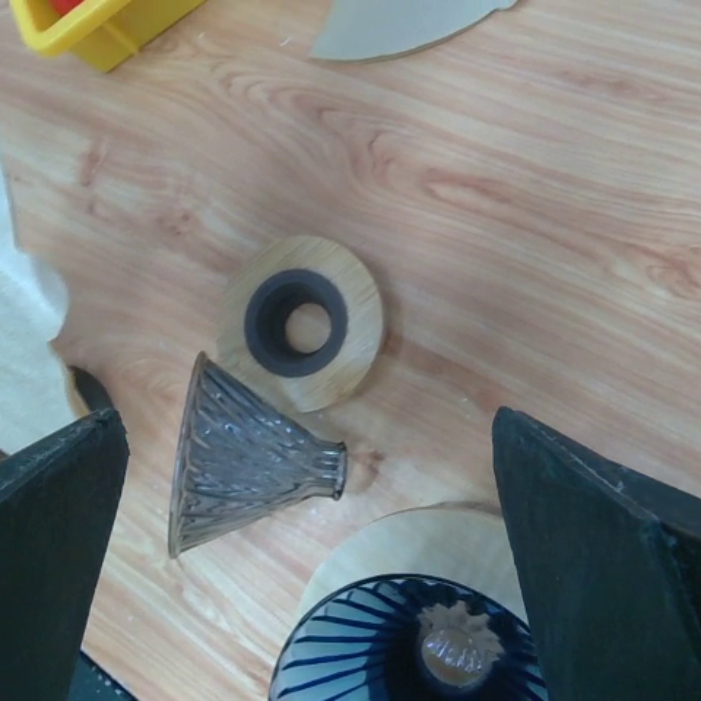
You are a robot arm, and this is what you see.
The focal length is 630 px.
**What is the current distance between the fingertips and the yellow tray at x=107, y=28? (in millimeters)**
359 millimeters

